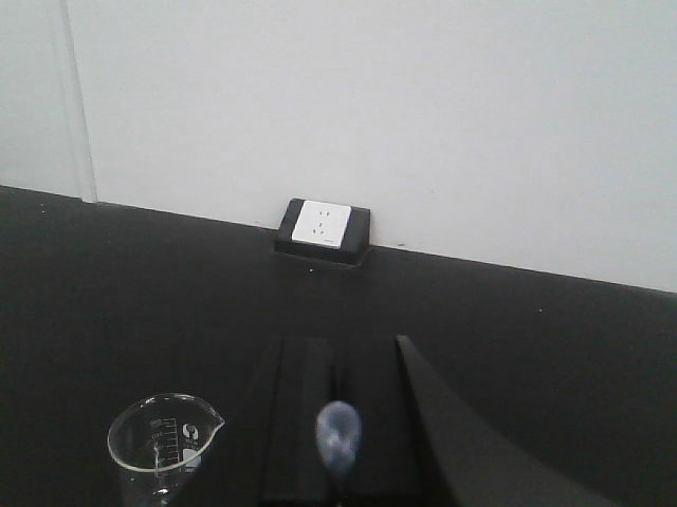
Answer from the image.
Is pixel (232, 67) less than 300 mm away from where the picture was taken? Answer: no
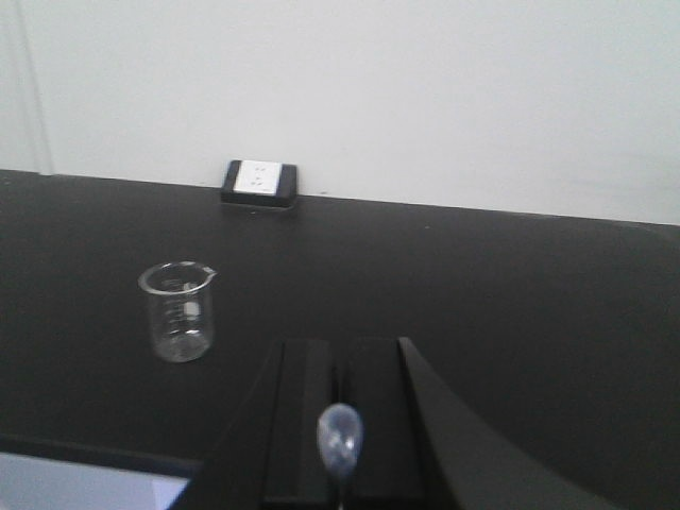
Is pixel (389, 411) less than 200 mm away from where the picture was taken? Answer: yes
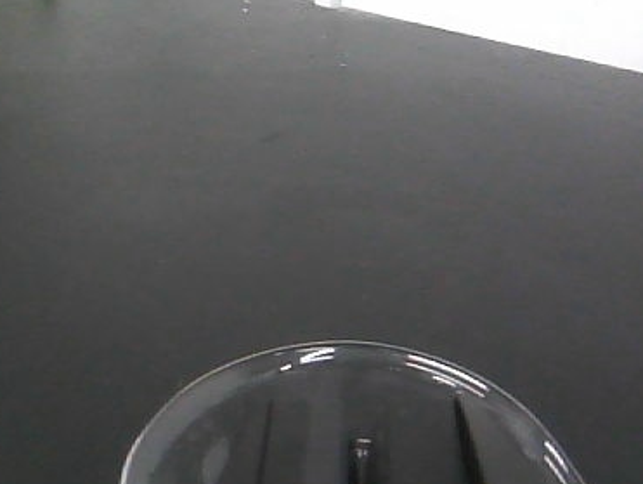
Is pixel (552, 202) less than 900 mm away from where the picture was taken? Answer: yes
